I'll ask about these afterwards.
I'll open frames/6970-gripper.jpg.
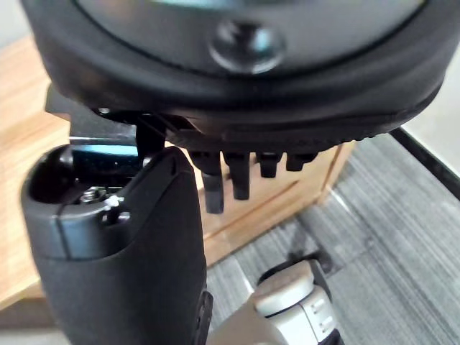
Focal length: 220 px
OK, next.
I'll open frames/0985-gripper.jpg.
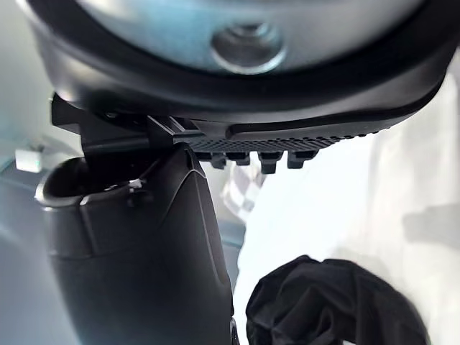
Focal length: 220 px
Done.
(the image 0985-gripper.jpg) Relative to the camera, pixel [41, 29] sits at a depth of 4 centimeters.
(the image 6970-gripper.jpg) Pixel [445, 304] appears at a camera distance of 53 centimeters.
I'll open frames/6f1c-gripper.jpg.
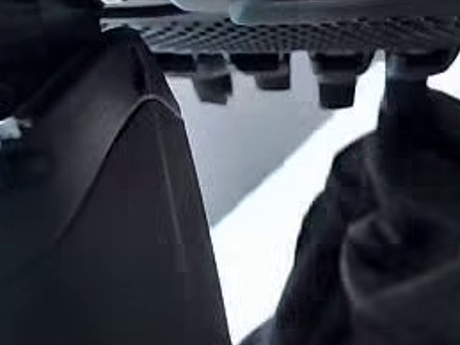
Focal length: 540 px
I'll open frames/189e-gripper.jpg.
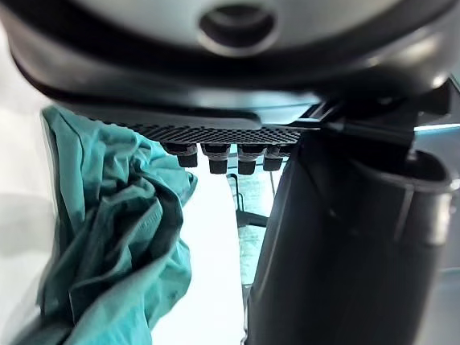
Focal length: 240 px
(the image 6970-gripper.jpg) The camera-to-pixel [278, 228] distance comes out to 63 centimeters.
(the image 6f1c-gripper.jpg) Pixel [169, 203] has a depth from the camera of 7 centimeters.
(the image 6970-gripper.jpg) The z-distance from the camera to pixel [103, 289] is 5 centimeters.
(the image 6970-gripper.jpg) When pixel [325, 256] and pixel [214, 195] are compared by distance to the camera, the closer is pixel [214, 195].
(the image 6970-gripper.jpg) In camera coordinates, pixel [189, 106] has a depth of 5 centimeters.
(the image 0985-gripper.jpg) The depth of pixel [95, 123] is 6 centimeters.
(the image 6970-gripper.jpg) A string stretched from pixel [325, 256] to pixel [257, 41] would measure 65 centimeters.
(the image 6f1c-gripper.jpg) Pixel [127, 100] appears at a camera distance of 6 centimeters.
